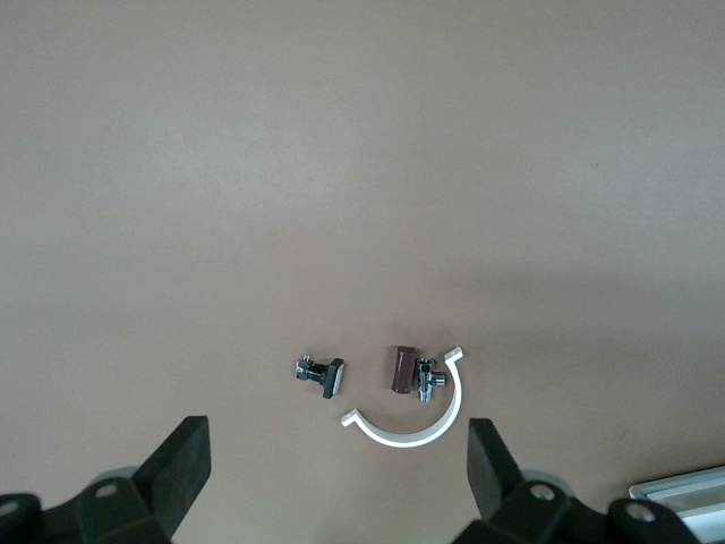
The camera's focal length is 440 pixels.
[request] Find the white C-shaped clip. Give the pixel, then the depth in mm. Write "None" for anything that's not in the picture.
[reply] (417,439), 628 mm
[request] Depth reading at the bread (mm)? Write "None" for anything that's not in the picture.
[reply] None
